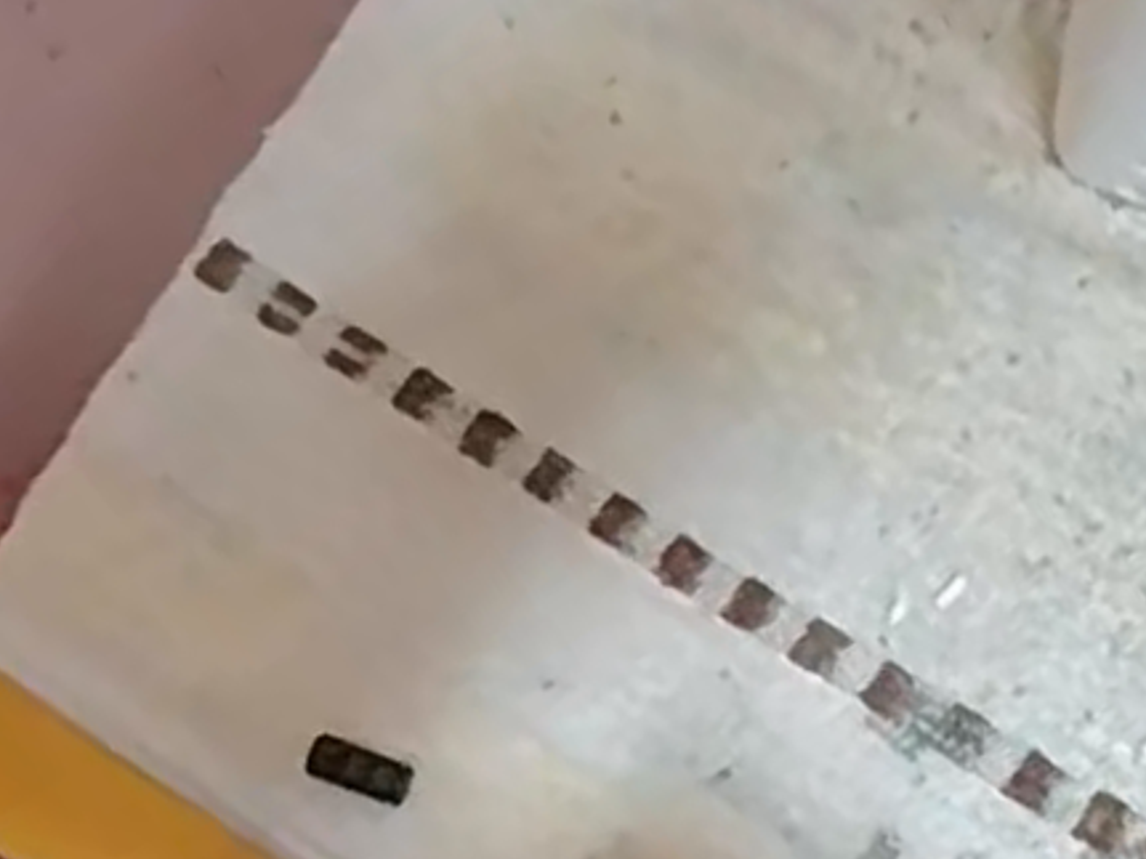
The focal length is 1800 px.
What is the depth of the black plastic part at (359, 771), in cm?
36.7
